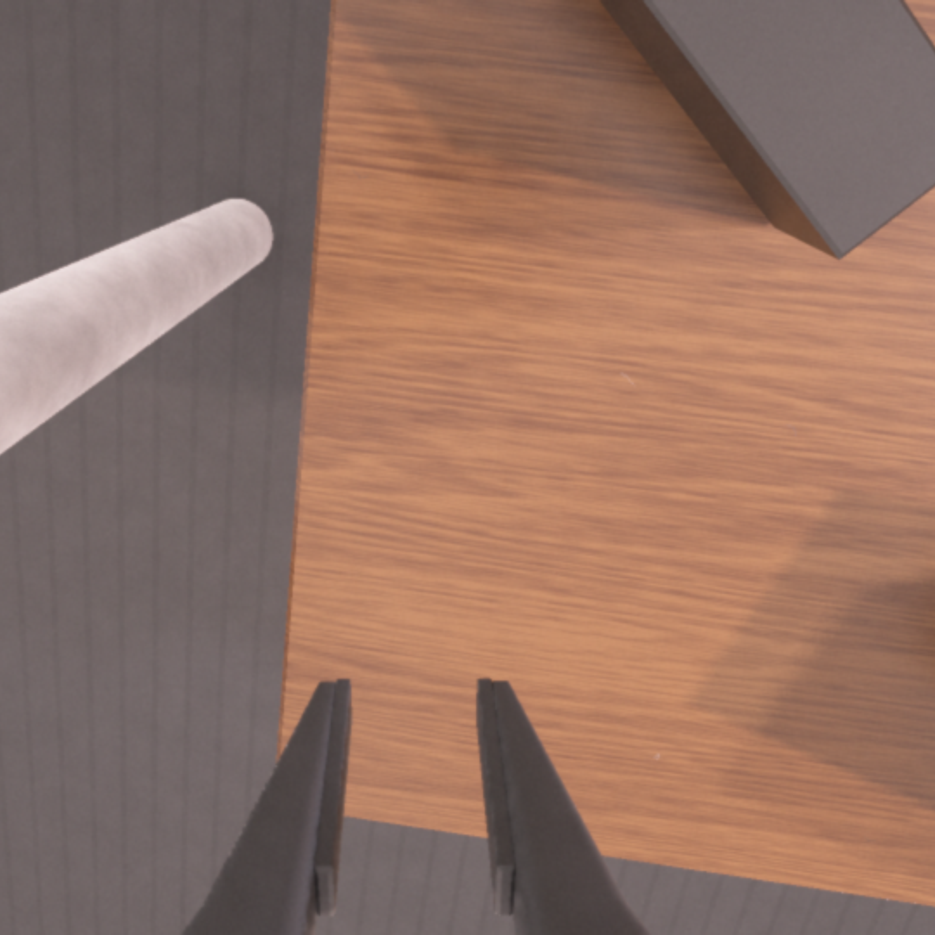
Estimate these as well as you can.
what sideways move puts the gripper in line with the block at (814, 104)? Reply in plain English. About 9.4 centimetres right, I think.
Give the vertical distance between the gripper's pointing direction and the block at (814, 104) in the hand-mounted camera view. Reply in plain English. 7.1 centimetres up.
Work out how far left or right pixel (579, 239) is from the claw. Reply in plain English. Something like 5.3 centimetres right.
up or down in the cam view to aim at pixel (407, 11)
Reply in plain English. Needs to go up.
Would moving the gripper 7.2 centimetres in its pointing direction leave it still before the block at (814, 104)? Yes.
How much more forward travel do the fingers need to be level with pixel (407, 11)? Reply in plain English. About 19.6 centimetres, forward only.
